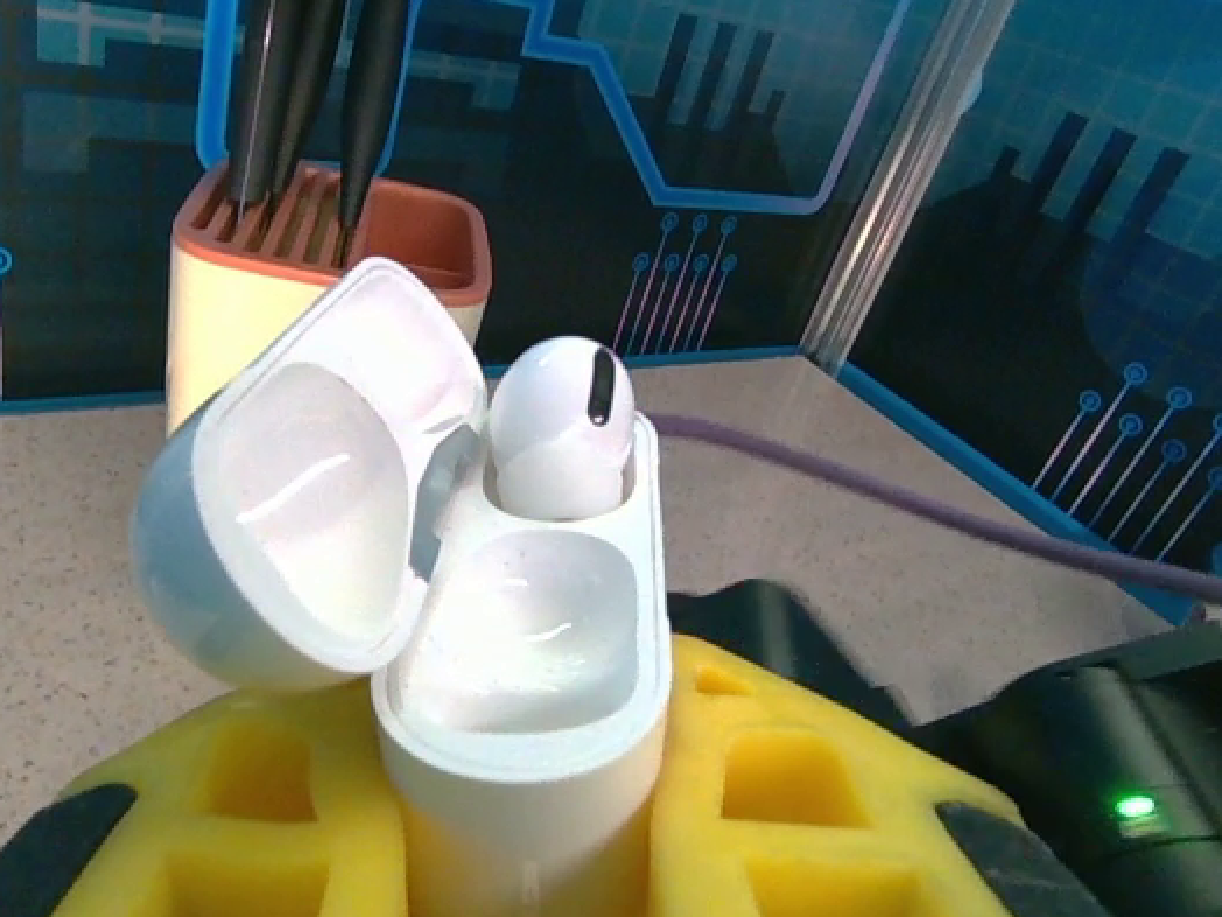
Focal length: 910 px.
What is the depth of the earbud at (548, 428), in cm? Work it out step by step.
Actual size ≈ 1.4 cm
Edges: (488, 428), (633, 428)
Size in the image = 633 - 488 = 145 px
Distance = focal length · actual size / size in the image = 910 · 1.4 / 145 = 8.8 cm
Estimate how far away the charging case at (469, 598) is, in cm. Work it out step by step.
Actual size ≈ 4.3 cm
Edges: (257, 358), (646, 799)
Size in the image = √((646 - 257)² + (799 - 358)²) = 588 px
Distance = focal length · actual size / size in the image = 910 · 4.3 / 588 = 6.7 cm
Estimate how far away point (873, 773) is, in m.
0.063
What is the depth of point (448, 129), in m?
0.644
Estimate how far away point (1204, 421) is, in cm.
70.5
